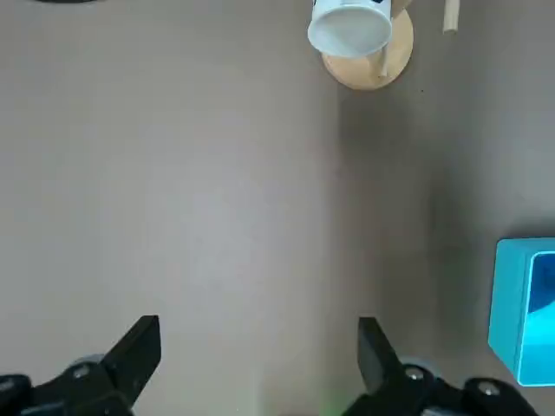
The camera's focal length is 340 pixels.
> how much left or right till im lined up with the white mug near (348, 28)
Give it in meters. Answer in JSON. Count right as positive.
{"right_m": 0.078}
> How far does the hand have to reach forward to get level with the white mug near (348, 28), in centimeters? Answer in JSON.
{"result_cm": 23.3}
